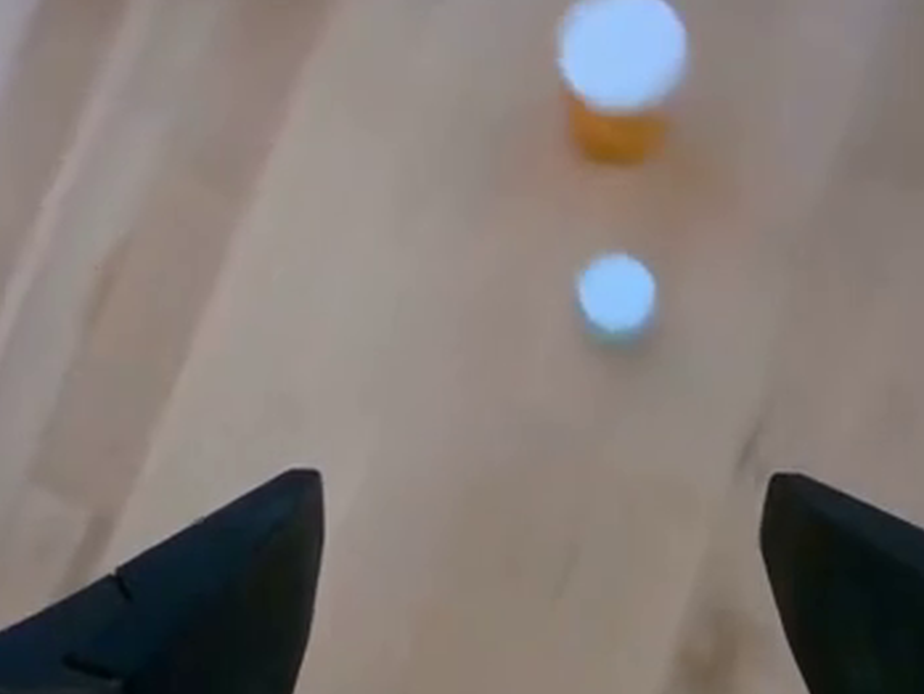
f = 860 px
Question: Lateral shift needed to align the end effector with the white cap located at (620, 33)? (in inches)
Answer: right: 1.8in

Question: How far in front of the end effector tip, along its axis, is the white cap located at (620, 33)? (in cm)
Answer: approximately 23.3cm

